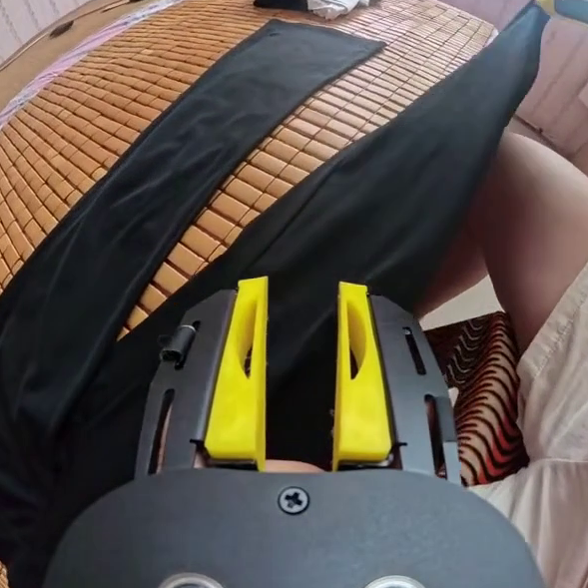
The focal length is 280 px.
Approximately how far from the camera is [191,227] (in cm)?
24.0

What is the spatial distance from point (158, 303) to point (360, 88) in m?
0.350

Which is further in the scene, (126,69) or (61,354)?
(126,69)

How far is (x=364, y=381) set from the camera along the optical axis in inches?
2.98

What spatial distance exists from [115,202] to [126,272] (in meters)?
0.082

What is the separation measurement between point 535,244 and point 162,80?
523mm

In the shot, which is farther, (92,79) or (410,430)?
(92,79)

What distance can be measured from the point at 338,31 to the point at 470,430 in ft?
1.984

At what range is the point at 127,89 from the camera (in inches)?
12.54

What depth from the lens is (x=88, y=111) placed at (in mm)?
308

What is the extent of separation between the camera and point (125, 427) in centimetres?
18.0

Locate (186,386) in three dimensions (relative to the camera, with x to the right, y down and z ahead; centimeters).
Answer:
(-3.0, 2.6, 7.3)

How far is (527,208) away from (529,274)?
0.069 metres

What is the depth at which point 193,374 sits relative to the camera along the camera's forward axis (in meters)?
0.077

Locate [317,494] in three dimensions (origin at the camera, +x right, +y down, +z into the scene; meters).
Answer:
(0.004, 0.039, 0.047)

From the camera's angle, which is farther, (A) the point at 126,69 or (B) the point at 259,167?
(A) the point at 126,69

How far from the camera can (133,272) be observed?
22.2cm

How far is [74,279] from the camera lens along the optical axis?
0.215m

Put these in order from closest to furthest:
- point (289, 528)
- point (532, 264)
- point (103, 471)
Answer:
point (289, 528)
point (103, 471)
point (532, 264)

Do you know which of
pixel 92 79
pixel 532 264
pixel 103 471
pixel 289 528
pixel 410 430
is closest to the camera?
pixel 289 528

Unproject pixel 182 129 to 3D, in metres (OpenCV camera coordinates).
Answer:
(-0.131, -0.188, 0.276)

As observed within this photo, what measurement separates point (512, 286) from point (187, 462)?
300 mm

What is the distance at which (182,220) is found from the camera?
0.783 feet
